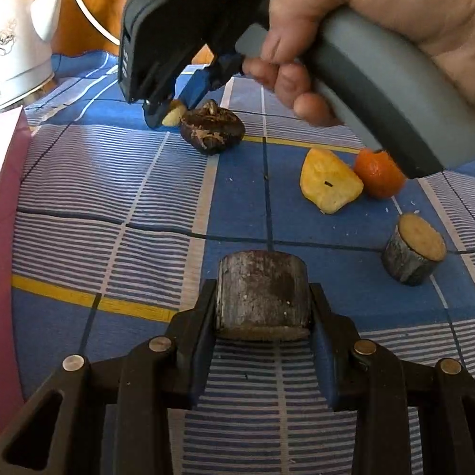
- In terms of depth, which comes first from the camera: the cloth at pixel column 127, row 218 or the orange at pixel column 378, row 170?
A) the orange B) the cloth
- B
- Before I do anything, I need to know how wide the small pale fruit at pixel column 330, row 183 is.
A) 3.7 cm B) 5.9 cm
- A
- Where along the depth axis is the small pale fruit at pixel column 330, row 183, counting from the camera?
A) 26.3 cm B) 10.6 cm C) 16.7 cm D) 6.8 cm
- C
